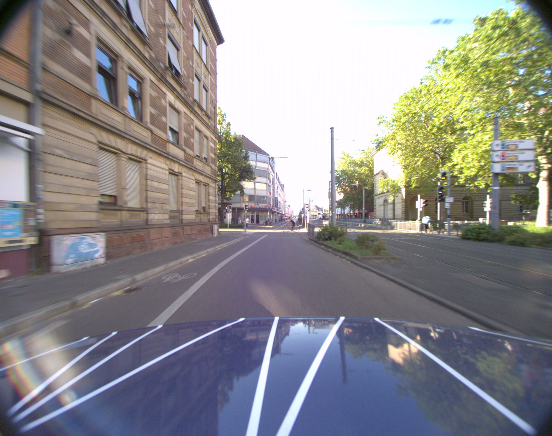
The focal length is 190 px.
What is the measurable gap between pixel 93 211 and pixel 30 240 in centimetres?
195

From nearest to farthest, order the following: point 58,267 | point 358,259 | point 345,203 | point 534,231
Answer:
point 58,267
point 358,259
point 534,231
point 345,203

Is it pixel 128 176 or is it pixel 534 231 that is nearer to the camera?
pixel 128 176

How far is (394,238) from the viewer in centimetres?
1527

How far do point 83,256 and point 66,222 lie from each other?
1149mm

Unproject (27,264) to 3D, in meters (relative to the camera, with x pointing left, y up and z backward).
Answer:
(6.24, -1.12, -4.85)

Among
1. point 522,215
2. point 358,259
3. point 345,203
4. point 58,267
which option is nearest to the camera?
point 58,267

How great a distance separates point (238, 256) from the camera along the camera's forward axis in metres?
8.64

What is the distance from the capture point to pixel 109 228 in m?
7.14

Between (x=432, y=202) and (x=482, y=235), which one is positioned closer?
(x=482, y=235)

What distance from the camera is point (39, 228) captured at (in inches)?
201

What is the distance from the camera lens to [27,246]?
4658 mm

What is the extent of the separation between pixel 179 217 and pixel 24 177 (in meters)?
6.70

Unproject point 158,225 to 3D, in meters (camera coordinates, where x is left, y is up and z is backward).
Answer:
(5.82, -0.26, -9.51)

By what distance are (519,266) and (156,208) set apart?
1440 centimetres

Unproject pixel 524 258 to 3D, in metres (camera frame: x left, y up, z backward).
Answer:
(-9.72, -1.52, -7.62)

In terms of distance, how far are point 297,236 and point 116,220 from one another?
13.2m

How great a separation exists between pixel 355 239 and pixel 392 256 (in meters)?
6.76

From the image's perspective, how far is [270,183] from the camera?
4932 cm

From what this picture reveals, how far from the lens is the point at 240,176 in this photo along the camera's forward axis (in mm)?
31312

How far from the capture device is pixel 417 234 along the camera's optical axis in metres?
16.1

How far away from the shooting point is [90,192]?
251 inches

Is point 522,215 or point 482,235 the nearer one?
point 482,235
